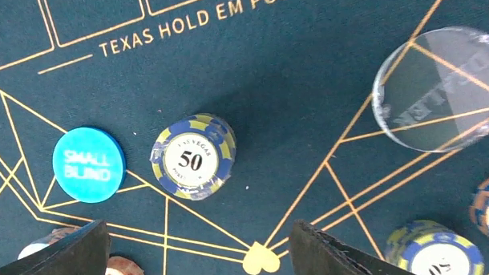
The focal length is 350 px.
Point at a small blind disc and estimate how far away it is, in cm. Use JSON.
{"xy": [88, 164], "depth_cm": 22.6}
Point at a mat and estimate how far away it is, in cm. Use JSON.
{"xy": [305, 92], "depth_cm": 19.7}
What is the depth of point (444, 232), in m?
0.180
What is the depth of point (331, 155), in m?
0.202
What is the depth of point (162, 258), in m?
0.237
